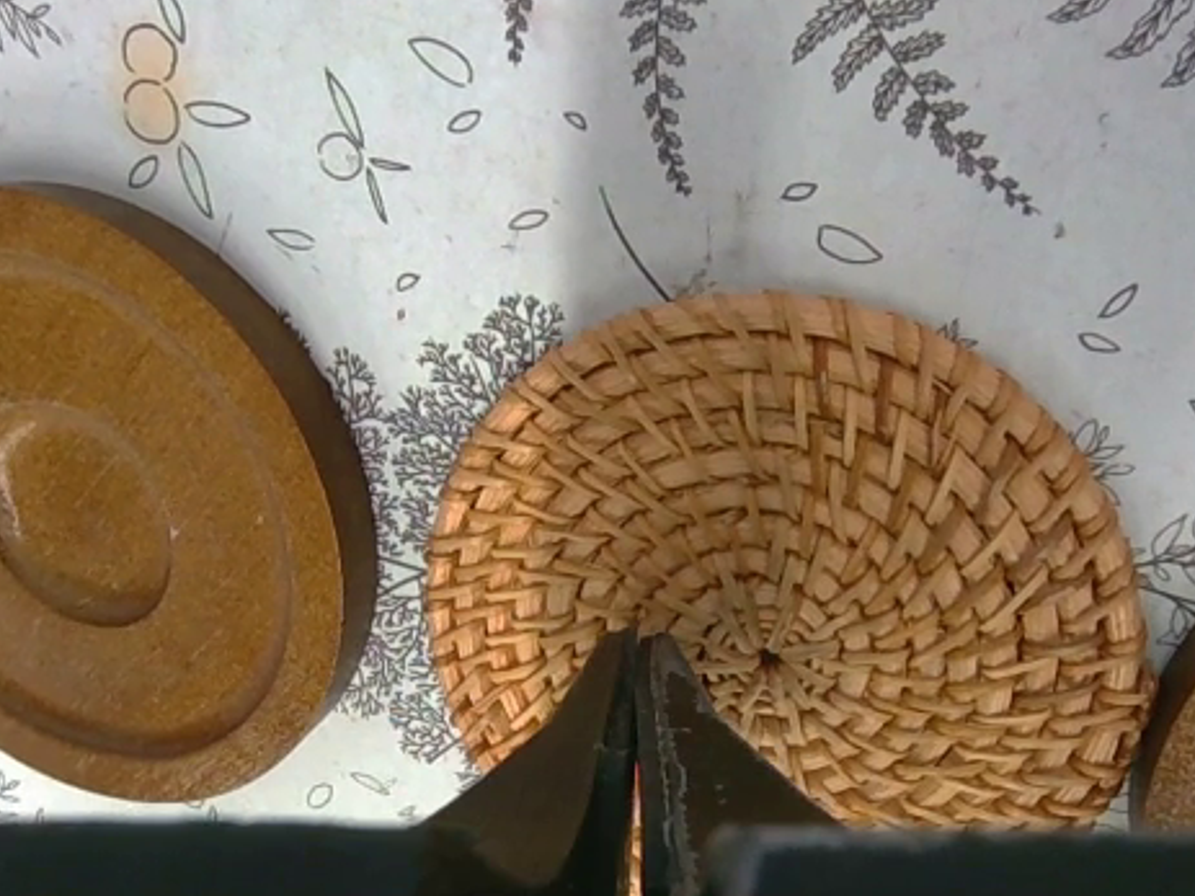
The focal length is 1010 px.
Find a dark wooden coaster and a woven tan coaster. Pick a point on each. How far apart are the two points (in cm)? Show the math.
Dark wooden coaster: at (94, 504), depth ≈ 17.3 cm
Woven tan coaster: at (798, 484), depth ≈ 13.8 cm
Offset in the image plane ≈ 11.6 cm
Depth offset = 17.3 - 13.8 = 3.5 cm
Straight-line distance = √(offset in the image plane² + depth offset²) = √(11.6² + 3.5²) = 12.1 cm
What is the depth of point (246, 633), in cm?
16.8
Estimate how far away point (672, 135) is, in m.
0.130
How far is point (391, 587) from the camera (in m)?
0.167
